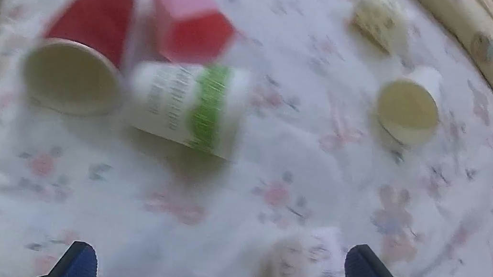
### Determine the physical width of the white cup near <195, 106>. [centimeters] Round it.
Something like 6 centimeters.

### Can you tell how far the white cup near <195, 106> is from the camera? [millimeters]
The camera is 187 millimeters from the white cup near <195, 106>.

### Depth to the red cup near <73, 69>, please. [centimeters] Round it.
It's roughly 19 centimeters from the lens.

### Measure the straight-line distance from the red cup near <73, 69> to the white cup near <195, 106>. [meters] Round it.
My estimate is 0.10 meters.

